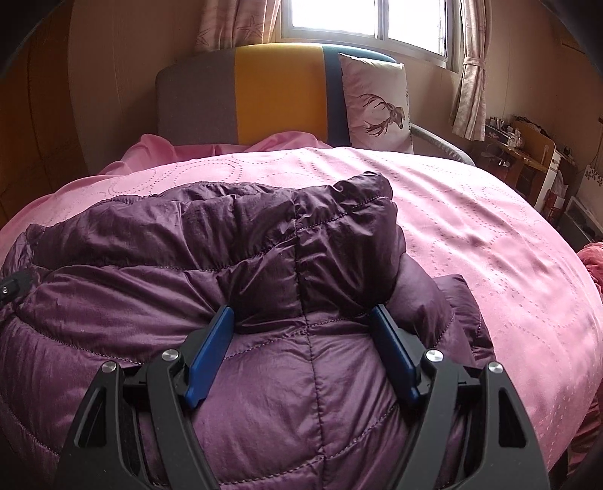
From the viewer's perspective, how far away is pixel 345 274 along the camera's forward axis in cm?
12.2

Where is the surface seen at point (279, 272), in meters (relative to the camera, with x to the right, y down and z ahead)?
(-0.011, 0.010, 0.122)

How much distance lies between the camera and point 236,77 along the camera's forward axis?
724 mm

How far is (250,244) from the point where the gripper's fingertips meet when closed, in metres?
0.052

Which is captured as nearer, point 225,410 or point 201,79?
point 225,410

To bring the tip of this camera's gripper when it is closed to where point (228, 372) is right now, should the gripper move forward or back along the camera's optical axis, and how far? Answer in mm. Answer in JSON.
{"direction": "back", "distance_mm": 35}

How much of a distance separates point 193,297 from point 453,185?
0.389 metres

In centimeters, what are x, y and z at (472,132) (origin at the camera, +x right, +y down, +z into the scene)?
(106.9, -75.5, 100.4)

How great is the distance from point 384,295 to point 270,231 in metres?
0.074

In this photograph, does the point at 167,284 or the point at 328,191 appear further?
the point at 328,191

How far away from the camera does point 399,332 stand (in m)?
0.090

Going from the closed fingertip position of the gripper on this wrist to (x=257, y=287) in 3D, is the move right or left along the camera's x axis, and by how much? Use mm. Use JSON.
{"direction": "left", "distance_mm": 24}

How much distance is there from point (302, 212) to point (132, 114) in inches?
55.96

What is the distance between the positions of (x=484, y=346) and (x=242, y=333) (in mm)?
139

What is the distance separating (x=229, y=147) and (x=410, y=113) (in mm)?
1067

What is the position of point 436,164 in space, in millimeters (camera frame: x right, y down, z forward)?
(270, -178, 382)

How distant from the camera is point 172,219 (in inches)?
5.33

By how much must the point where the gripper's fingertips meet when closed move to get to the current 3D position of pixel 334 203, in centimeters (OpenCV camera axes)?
(2.0, -6.7, 1.2)

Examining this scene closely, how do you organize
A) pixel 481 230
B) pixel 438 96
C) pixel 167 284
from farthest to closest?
pixel 438 96, pixel 481 230, pixel 167 284

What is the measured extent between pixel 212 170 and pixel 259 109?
2.128 ft

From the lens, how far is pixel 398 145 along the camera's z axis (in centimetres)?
82.6

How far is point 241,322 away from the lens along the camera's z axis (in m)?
0.120

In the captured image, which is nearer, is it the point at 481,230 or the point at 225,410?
the point at 225,410

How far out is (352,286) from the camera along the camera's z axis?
120 mm

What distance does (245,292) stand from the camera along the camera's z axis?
0.120 m

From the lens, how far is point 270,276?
121 mm

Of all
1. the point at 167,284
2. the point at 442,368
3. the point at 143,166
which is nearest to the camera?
the point at 442,368
